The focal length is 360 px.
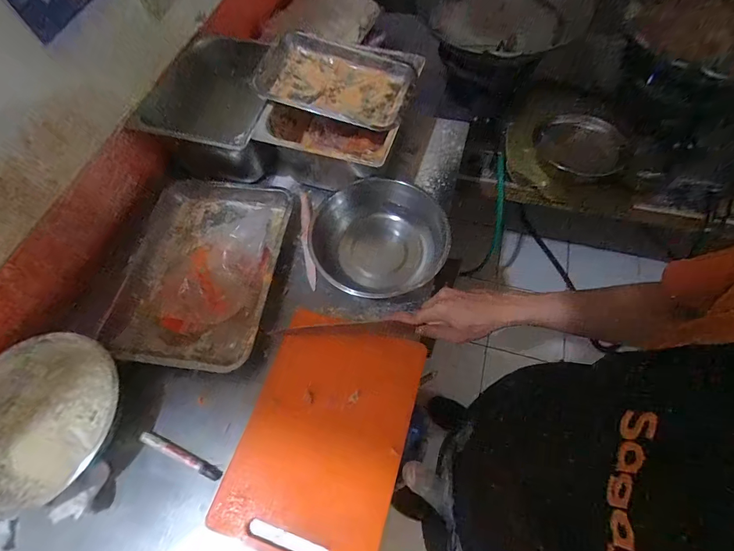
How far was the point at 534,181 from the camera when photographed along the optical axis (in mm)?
1011

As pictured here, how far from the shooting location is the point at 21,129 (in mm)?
556

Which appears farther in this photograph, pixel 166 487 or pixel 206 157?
pixel 206 157

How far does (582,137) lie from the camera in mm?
956

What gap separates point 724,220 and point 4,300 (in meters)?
1.534

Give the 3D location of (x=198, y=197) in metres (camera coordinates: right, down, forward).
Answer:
(-0.363, -0.168, 0.776)

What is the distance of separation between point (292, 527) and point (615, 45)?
1091 mm

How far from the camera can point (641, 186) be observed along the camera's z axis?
881mm

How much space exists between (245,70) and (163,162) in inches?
9.87

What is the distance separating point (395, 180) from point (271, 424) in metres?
0.487

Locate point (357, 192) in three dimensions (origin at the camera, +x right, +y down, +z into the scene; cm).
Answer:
(-1.9, -16.3, 70.8)

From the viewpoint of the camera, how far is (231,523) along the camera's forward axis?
0.513 meters

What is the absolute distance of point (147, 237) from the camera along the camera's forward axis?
73.7cm

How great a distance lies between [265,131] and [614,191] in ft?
2.888

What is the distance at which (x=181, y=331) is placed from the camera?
2.104 ft

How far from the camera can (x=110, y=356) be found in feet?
1.915

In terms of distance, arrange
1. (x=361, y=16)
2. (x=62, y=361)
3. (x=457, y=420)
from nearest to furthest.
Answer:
(x=457, y=420) < (x=62, y=361) < (x=361, y=16)

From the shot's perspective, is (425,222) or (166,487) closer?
(166,487)

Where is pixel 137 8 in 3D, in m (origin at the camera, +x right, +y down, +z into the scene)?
(-0.433, -0.504, 0.679)

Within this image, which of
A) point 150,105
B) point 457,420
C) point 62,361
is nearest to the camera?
point 457,420

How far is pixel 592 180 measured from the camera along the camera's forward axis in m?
0.918

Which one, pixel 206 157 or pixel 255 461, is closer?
pixel 255 461

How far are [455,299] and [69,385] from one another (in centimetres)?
66.2
